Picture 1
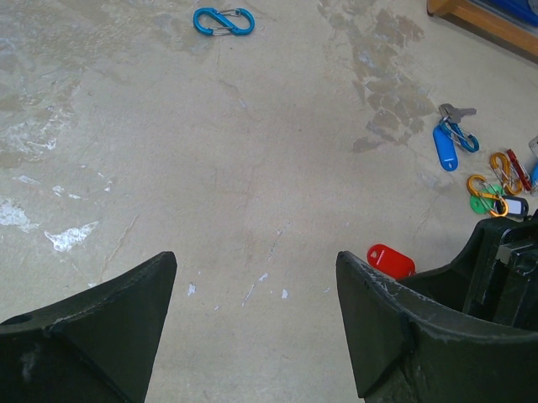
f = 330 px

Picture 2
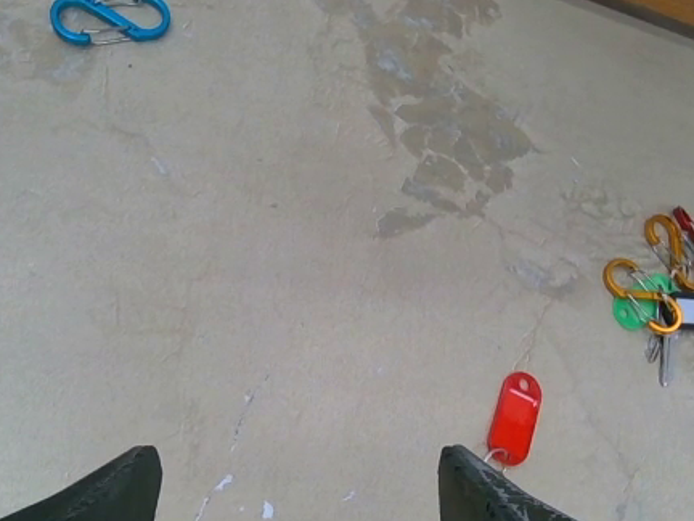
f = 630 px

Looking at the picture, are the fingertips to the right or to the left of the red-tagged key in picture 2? left
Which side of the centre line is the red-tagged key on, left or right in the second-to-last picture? right
